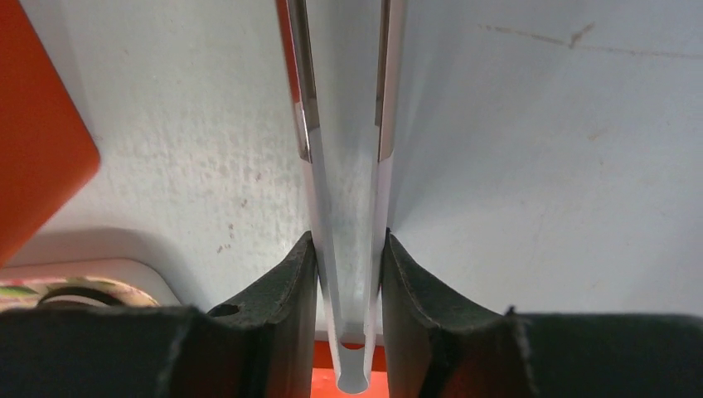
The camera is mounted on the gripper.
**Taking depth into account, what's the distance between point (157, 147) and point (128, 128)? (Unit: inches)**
Somewhere around 0.4 inches.

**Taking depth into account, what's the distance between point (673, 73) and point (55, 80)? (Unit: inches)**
Somewhere around 7.6 inches.

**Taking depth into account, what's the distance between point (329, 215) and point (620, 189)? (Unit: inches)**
Somewhere around 4.5 inches.

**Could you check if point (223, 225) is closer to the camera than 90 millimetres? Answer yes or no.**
no

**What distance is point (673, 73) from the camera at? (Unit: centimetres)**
Close to 11.0 centimetres.

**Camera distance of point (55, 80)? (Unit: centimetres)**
That's 11.2 centimetres.

